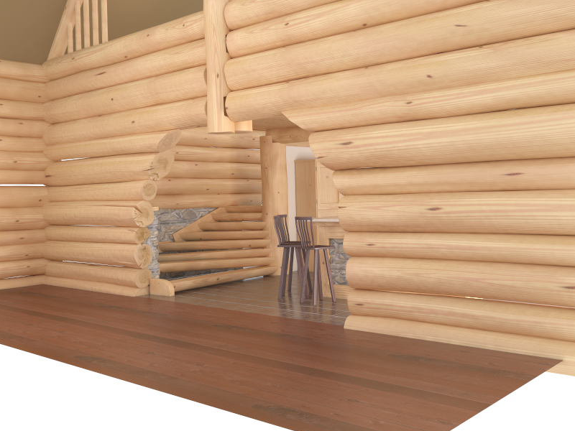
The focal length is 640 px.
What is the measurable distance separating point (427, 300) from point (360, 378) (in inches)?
72.3

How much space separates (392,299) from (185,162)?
7.00 metres

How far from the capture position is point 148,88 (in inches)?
410

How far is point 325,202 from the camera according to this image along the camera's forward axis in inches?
543

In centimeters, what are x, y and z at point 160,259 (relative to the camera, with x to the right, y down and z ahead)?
(-240, 83, 1213)

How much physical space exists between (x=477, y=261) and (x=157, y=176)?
19.7 ft

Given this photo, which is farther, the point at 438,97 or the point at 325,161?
the point at 325,161

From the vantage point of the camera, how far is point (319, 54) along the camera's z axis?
8025mm

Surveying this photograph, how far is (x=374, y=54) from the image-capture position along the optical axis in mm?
7524

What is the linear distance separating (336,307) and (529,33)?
4.63 meters

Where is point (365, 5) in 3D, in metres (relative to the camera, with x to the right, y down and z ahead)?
(0.94, -2.53, 7.60)

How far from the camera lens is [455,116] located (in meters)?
6.95

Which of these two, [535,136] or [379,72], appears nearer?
[535,136]

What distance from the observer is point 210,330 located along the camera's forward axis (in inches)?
311

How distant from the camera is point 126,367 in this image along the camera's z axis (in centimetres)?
629

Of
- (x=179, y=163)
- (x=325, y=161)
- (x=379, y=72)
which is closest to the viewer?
(x=379, y=72)

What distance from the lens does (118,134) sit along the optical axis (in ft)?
36.7

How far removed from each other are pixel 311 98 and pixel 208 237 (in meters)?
5.77

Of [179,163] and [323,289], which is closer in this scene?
[323,289]

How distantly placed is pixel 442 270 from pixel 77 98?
7.97 m

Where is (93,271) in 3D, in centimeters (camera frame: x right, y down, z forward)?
(-355, 102, 1175)

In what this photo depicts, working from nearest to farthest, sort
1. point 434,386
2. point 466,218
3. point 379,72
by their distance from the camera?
1. point 434,386
2. point 466,218
3. point 379,72

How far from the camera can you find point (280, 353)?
6.65m
